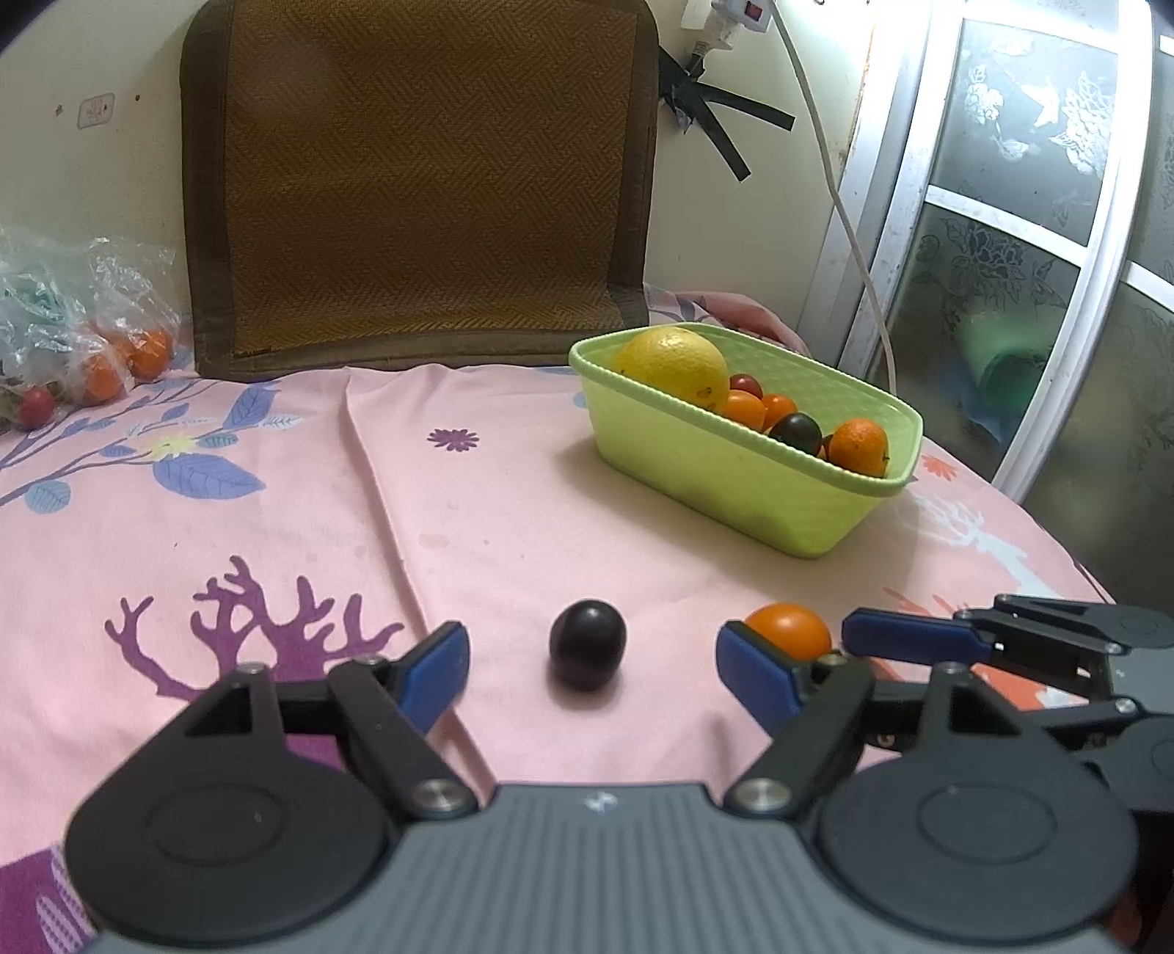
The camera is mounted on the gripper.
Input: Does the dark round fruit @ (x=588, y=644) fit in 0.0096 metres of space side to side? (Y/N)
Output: N
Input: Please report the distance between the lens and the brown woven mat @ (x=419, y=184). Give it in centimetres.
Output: Maybe 33.4 centimetres.
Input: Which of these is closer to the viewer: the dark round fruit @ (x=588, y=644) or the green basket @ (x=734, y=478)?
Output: the dark round fruit
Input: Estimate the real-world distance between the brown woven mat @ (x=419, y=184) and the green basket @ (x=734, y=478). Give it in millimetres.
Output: I get 312 millimetres.
